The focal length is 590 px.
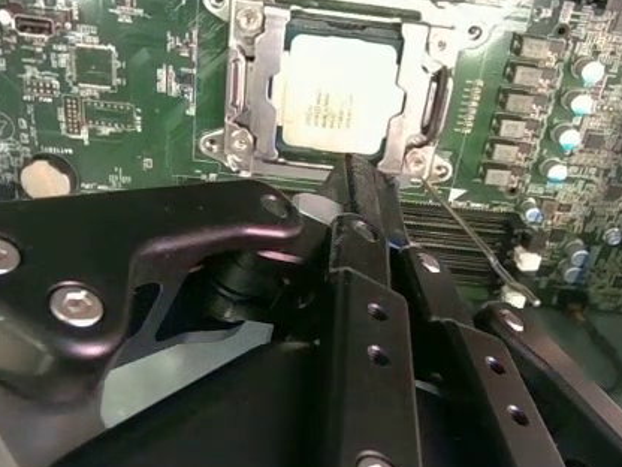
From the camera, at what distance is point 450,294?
118 mm

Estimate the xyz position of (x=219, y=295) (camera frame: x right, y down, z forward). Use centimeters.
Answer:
(-1.7, 1.1, 10.7)

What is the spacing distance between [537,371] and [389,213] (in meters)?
0.05

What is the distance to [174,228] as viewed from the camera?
9.2 cm

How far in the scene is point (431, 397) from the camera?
93 mm

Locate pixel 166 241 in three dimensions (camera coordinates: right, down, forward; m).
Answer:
(-0.022, 0.001, 0.089)

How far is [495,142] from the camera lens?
9.30 inches

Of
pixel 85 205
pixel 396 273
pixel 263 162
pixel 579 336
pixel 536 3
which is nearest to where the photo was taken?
pixel 85 205

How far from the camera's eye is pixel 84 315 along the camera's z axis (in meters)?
0.07

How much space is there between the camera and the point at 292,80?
21.9 cm

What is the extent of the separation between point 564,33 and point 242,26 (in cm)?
11.9

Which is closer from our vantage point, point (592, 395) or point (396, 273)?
point (592, 395)

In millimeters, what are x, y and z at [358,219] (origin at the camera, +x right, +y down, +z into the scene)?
(10, -3, 128)

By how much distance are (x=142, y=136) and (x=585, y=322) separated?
0.21 metres

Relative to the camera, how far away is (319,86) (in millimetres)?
220

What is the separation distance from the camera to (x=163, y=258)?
89 mm

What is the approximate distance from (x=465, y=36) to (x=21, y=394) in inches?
7.73

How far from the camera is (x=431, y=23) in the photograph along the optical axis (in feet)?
0.70

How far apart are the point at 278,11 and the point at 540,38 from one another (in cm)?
9.7

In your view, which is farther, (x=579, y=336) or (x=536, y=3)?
(x=579, y=336)

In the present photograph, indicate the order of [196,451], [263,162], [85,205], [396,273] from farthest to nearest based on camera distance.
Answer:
[263,162], [396,273], [85,205], [196,451]

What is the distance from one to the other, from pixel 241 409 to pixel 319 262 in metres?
0.05

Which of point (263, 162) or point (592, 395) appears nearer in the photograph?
point (592, 395)
